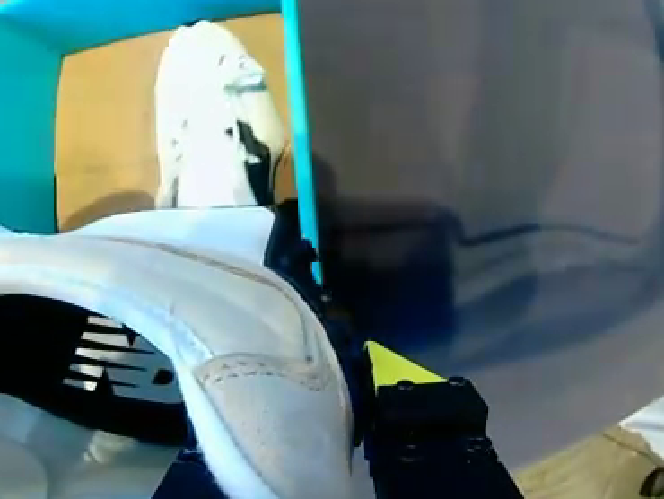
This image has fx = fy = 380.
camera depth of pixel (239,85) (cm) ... 27.3
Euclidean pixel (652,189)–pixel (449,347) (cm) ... 37.4
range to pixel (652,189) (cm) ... 39.4
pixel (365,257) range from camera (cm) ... 37.5
